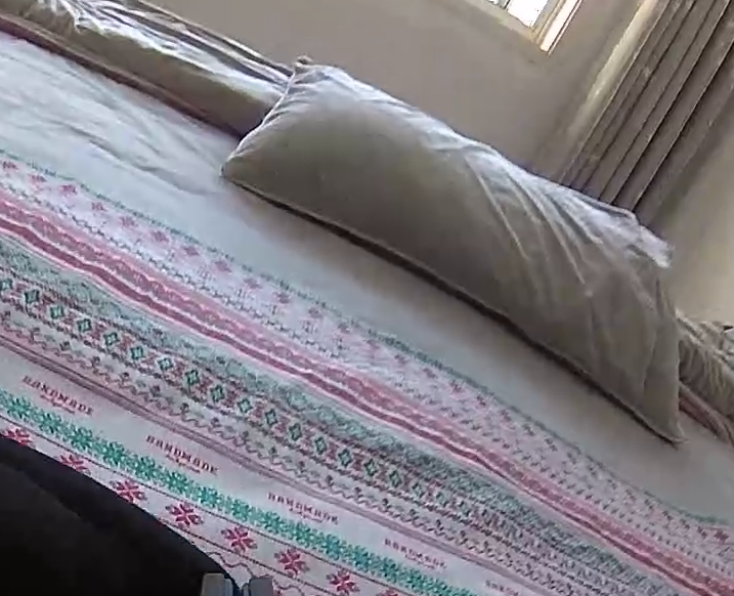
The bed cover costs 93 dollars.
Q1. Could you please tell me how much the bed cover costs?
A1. The bed cover costs 93 dollars.

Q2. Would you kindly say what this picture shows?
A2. It shows a tilted view of a bed with a patterned cover and a pillow, near a window and a curtain.

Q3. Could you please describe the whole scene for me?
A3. The tilted view shows a bed with a white sheet decorated with pink and green patterned bands, and a long greyish pillow lying on it. Behind the bed are a pale wall, part of a bright window and a hanging curtain. A dark object, probably part of the gripper, shows at the lower left.

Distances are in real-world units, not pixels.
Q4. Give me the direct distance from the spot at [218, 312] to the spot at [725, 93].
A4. 2363 mm

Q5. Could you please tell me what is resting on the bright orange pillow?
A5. The large pillow is actually greyish rather than bright orange, and nothing is resting on it.

